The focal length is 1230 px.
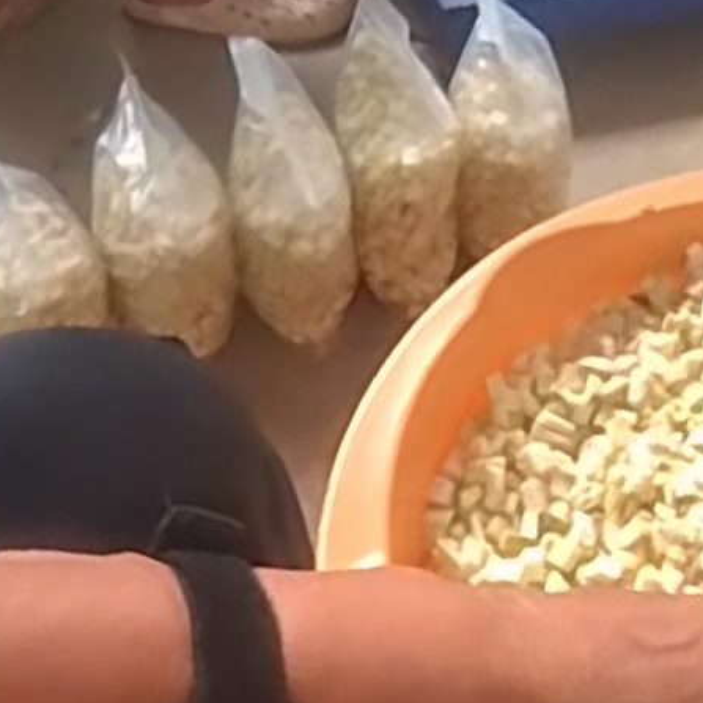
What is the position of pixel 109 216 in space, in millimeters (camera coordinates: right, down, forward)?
(-166, -93, 847)

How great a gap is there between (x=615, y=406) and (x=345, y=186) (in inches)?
10.08

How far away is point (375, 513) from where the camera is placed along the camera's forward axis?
0.600 metres

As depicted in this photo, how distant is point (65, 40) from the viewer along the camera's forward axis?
121.8 cm

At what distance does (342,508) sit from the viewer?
60.2 centimetres

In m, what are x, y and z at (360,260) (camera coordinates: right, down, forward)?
(0.007, -0.067, 0.910)

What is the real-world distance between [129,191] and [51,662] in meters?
0.606

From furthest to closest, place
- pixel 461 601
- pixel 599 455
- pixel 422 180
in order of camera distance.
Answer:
pixel 422 180, pixel 599 455, pixel 461 601

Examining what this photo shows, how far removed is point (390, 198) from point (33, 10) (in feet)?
1.823

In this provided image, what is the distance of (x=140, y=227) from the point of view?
82.7 centimetres

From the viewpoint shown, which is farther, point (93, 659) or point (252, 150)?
point (252, 150)

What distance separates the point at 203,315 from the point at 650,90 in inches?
18.64

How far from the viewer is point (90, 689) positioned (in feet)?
0.851

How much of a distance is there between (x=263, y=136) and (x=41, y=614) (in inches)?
24.59

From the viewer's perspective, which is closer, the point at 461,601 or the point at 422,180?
the point at 461,601

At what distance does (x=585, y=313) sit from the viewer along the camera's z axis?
744 millimetres

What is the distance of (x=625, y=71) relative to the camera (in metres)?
1.098

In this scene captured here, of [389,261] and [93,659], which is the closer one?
[93,659]

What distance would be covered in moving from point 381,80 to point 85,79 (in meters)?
0.410

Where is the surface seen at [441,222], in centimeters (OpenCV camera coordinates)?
(6.5, -9.4, 90.0)

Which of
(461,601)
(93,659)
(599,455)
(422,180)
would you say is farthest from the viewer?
(422,180)

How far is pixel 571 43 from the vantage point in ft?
3.480

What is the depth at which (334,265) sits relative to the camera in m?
0.876
